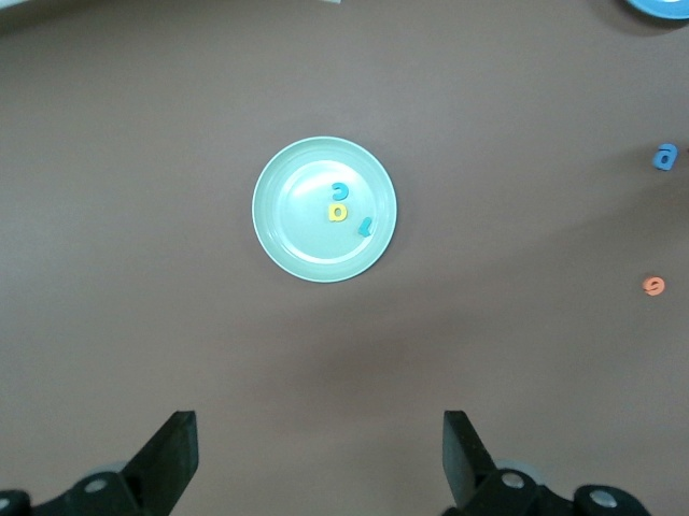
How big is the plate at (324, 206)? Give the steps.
Actual size ≈ 19.8 cm
Edge pixels: (273, 158), (375, 260)
Apparent size = sqrt((375 - 273)^2 + (260 - 158)^2) = 144 px
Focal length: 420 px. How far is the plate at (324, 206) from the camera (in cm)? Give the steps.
Depth = focal length * actual size / apparent size = 420 * 19.8 / 144 = 57.8 cm
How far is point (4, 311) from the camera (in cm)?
62.6
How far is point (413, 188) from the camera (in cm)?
58.3
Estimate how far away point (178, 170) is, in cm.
58.9
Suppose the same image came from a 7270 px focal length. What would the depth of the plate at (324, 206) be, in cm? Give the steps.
Depth = focal length * actual size / apparent size = 7270 * 19.8 / 144 = 999.6 cm
